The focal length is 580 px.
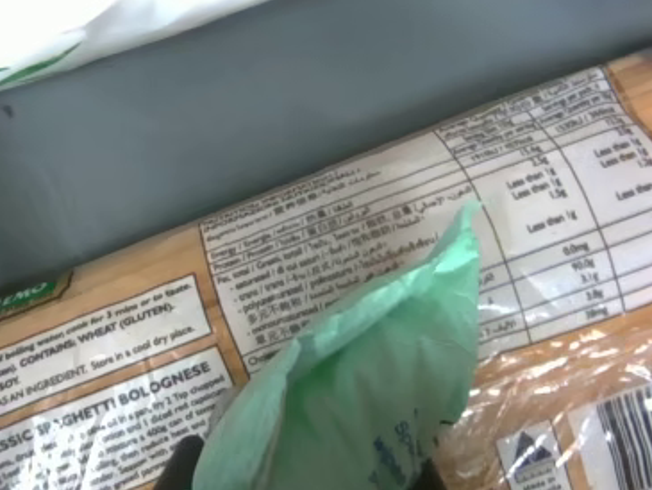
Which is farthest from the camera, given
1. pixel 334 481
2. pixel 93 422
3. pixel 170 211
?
pixel 170 211

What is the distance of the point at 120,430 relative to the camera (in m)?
0.10

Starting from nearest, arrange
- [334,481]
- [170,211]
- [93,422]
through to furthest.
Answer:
[334,481], [93,422], [170,211]

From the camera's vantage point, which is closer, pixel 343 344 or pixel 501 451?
pixel 343 344

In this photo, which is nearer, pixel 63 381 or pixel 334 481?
pixel 334 481

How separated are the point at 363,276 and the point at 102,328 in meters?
0.05

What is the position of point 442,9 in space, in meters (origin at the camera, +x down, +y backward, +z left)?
(-0.052, -0.131, -0.025)

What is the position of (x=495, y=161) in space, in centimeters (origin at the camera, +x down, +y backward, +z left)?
(-1.5, -11.0, -3.1)

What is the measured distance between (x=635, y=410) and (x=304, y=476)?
70 millimetres

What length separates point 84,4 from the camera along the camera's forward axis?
98 millimetres

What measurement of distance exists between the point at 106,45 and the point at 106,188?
0.03 m

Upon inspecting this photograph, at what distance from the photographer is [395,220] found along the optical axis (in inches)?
4.22

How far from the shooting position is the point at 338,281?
0.10 meters

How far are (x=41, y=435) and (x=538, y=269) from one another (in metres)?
0.09

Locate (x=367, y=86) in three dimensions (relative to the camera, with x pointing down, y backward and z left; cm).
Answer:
(-3.5, -13.1, -0.9)

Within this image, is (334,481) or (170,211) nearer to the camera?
(334,481)

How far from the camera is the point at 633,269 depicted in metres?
0.11

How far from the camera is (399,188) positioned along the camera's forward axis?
110mm

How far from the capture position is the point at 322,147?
13.1 centimetres

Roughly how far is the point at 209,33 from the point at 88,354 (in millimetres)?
74

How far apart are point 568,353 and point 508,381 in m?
0.01

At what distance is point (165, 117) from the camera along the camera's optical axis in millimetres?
129

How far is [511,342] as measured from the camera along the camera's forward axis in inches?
4.11
